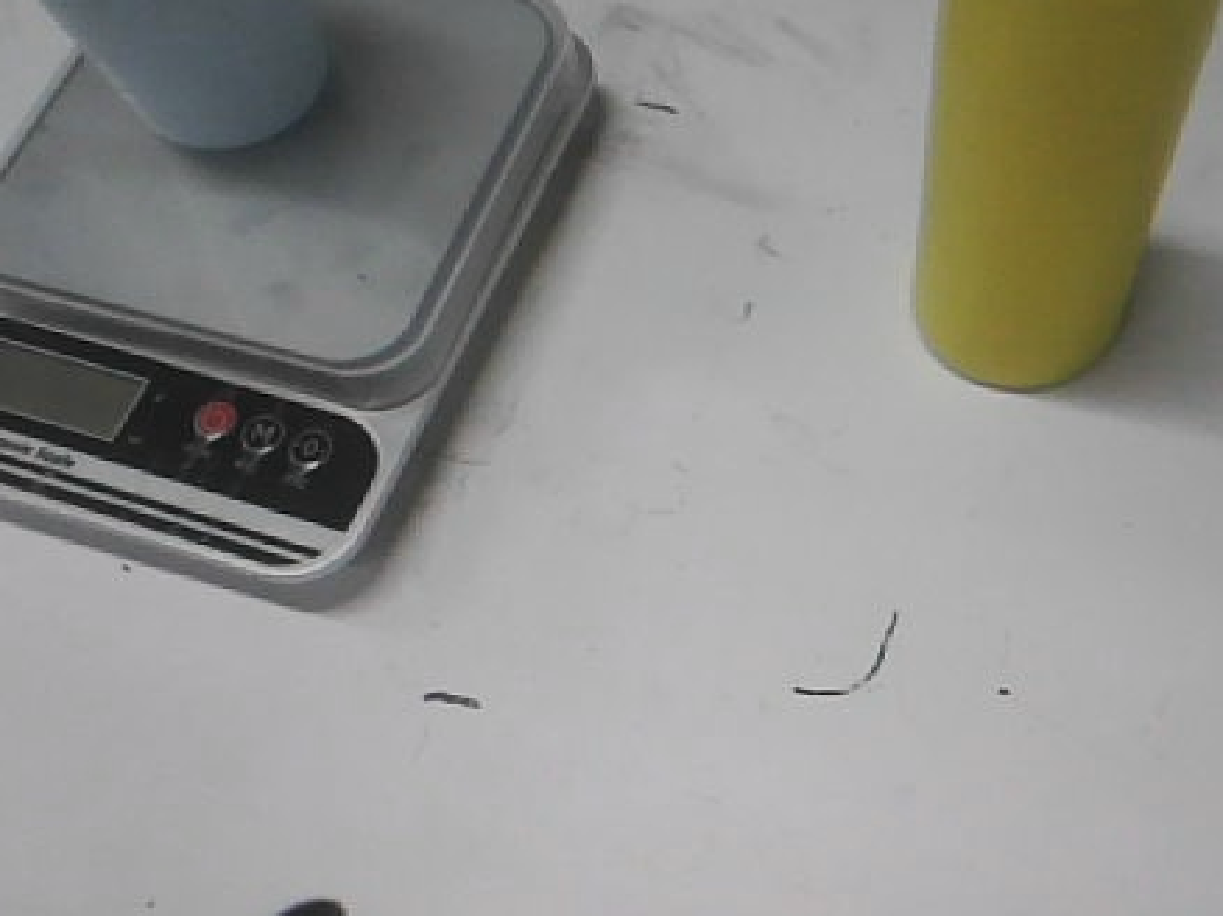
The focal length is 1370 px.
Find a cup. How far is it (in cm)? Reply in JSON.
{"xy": [1065, 76], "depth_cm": 29.4}
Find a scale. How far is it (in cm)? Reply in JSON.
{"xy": [202, 353], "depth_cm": 38.3}
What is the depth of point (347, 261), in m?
0.383
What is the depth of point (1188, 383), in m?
0.412
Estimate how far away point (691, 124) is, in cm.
45.2
